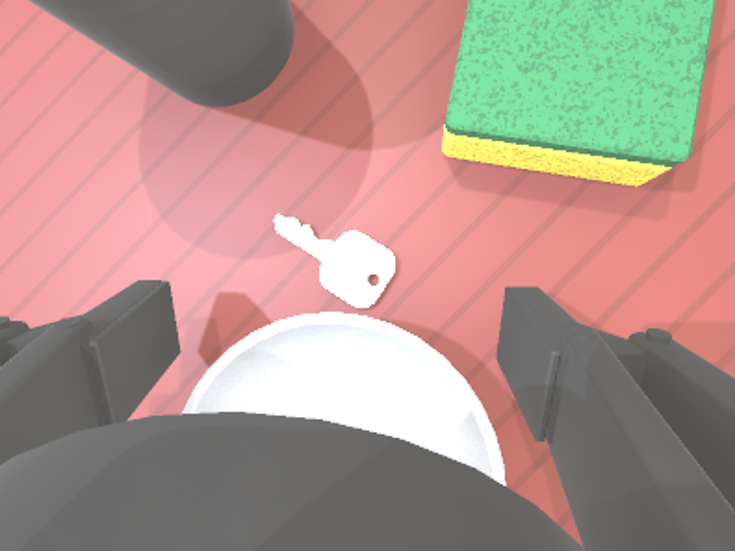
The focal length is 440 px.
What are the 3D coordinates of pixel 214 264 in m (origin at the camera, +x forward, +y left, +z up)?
(0.146, 0.051, 0.004)

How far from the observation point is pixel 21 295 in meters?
0.153

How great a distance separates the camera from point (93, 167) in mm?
153

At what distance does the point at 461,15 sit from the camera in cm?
14.2

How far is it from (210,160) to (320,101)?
42mm

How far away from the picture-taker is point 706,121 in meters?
0.131

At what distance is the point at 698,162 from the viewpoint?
0.130 m

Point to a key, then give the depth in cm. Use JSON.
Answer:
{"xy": [344, 260], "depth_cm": 13.8}

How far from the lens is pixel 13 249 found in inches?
6.09

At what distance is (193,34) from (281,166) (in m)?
0.047

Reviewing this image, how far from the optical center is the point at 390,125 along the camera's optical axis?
14.2 cm

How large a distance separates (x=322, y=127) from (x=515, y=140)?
0.063 meters

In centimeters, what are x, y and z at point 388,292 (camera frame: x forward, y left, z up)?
(13.8, -0.7, -0.5)

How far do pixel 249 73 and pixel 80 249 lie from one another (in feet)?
0.277

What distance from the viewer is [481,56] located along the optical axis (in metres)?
0.115

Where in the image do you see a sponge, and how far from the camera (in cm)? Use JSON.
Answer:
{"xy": [587, 43], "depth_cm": 11.2}
